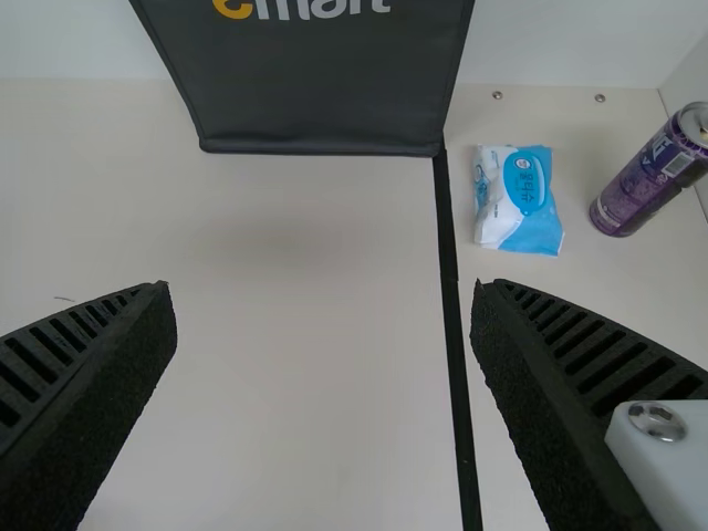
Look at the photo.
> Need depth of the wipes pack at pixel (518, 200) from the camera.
45.3 cm
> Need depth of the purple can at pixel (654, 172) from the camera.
40.3 cm
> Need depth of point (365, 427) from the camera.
40.8 cm
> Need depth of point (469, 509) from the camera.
38.0 cm
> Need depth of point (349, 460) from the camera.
39.6 cm
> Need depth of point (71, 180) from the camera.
52.2 cm
